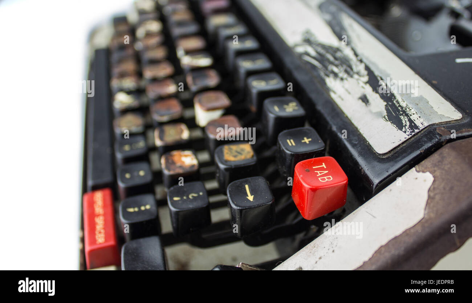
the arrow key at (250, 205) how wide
1.3cm
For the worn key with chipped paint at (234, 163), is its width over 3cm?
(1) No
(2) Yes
(1)
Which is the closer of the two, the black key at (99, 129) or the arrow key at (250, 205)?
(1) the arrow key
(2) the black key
(1)
